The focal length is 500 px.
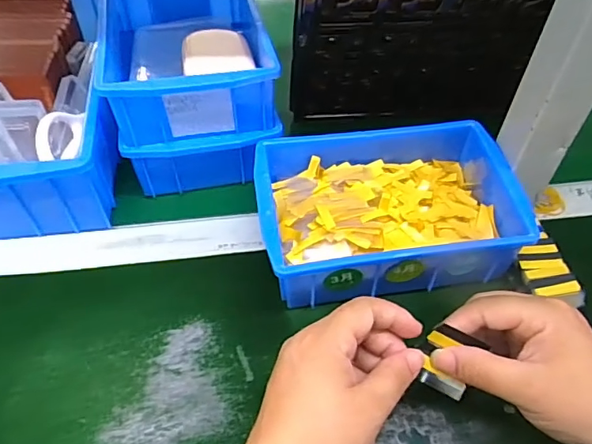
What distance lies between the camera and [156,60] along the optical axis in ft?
1.526

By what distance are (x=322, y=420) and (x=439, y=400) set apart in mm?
134

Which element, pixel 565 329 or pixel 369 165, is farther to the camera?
pixel 369 165

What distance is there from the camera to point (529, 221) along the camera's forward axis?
13.76 inches

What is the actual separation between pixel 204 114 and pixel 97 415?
229 mm

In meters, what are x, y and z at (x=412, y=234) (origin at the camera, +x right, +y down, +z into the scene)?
(0.090, 0.010, 0.379)

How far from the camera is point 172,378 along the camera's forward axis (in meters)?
0.347

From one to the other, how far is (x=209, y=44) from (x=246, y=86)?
0.084 m

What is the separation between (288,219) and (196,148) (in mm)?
97

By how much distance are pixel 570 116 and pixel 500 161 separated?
2.33 inches

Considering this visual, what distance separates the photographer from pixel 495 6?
355 millimetres

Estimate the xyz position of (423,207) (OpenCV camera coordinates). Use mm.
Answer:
(105, -12, 402)

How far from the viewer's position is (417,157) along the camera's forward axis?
43.4 cm

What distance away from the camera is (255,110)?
1.320 ft

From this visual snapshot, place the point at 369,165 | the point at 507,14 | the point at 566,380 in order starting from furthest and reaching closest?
the point at 369,165, the point at 507,14, the point at 566,380

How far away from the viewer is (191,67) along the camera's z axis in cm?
42.9

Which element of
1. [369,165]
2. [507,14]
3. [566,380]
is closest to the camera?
[566,380]

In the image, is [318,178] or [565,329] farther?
[318,178]

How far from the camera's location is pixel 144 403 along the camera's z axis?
33.6cm

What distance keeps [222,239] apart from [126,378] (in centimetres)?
13.0

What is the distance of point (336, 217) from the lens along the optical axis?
0.383 m

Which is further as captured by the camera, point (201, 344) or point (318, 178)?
point (318, 178)

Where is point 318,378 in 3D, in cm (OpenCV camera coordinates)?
(1.1, 7.6, 24.0)
